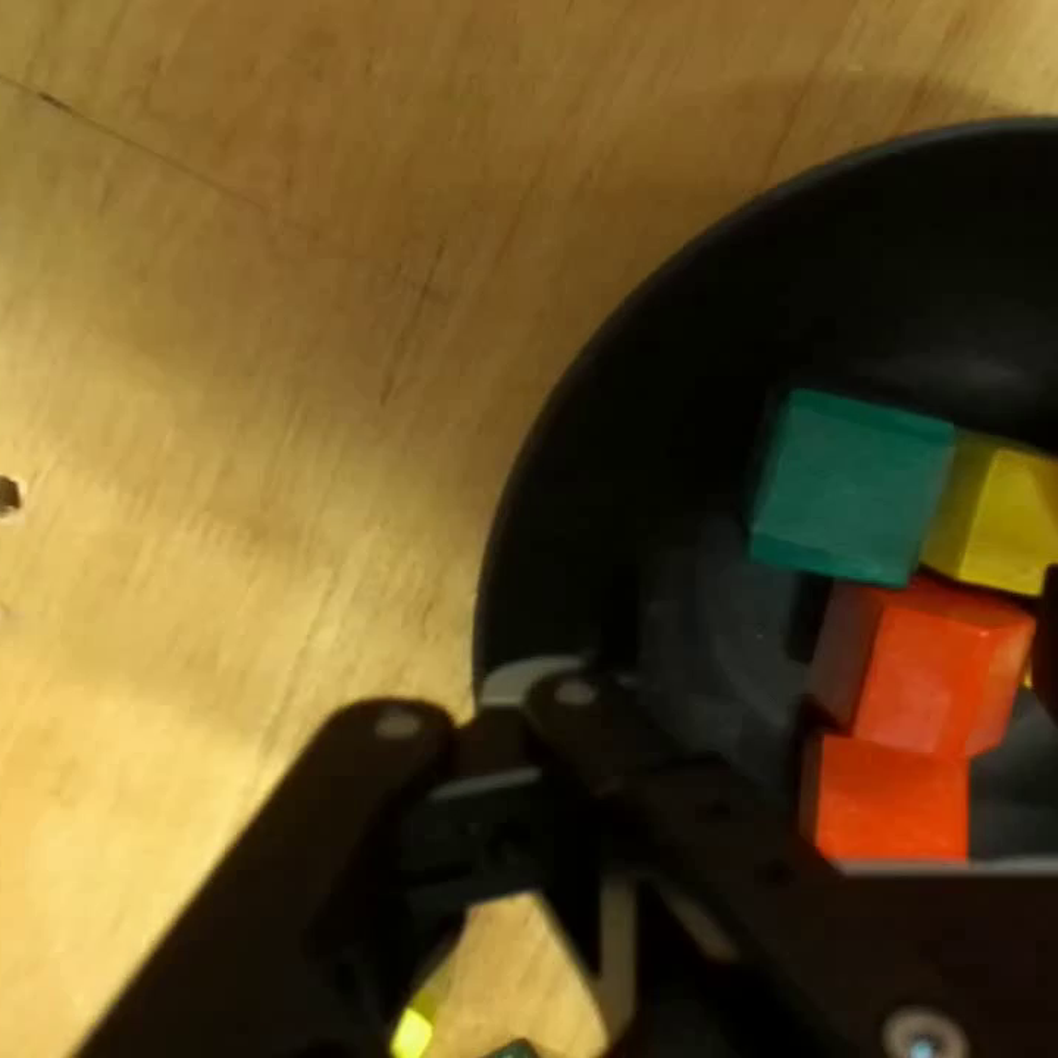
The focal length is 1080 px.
I'm curious, is the green cube at (853,475) narrower than 2.6 inches?
Yes
Which way sideways should the green cube at (853,475) move so that it sits halfway across the photo horizontally?
left
which direction does the yellow cube at (1008,512) have to move sideways to be centered in the pic?
left
